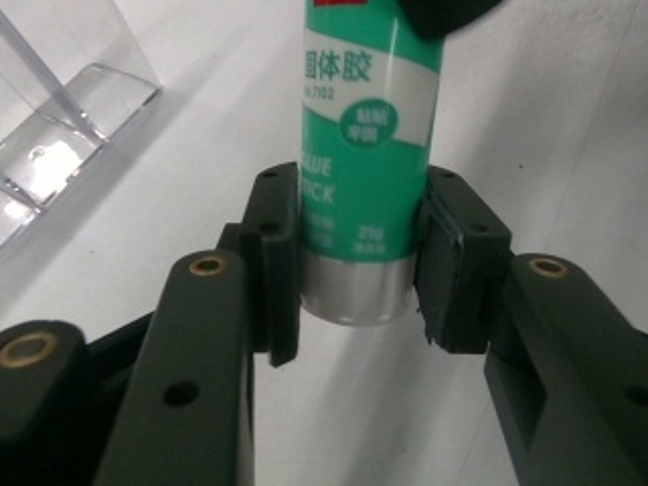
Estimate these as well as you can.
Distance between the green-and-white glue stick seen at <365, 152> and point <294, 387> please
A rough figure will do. 8 cm
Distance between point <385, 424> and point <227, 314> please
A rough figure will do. 8 cm
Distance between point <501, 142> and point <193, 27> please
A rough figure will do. 18 cm
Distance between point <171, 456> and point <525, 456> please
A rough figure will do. 5 cm
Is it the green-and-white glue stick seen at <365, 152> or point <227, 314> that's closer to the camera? point <227, 314>
